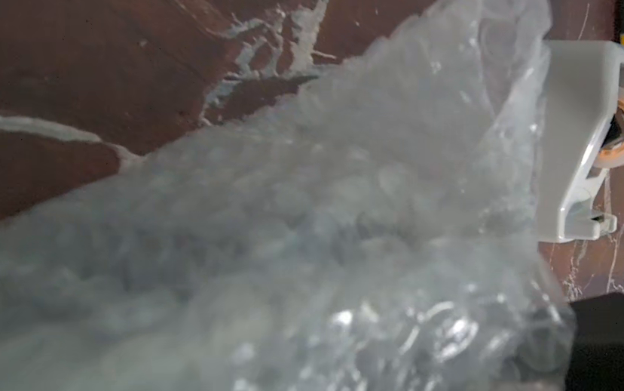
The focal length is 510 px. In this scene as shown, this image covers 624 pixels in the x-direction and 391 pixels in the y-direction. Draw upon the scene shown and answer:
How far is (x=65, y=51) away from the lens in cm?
14.6

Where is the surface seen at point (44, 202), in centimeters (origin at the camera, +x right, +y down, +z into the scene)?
(-6.6, 0.2, 14.7)

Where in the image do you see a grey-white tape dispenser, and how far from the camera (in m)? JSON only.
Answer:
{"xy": [578, 137], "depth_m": 0.275}

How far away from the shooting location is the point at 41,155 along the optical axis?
145mm

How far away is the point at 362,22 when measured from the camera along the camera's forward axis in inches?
8.15

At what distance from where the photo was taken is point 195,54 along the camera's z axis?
167 mm

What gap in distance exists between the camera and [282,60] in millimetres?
186

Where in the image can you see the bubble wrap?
[165,341]

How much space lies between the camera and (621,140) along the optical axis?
0.274 meters

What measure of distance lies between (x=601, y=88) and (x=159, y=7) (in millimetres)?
231

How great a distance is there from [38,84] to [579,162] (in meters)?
0.262

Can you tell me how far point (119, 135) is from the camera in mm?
156

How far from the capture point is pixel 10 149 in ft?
0.465

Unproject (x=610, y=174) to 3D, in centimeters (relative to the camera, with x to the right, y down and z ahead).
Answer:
(26.0, -1.7, 40.0)
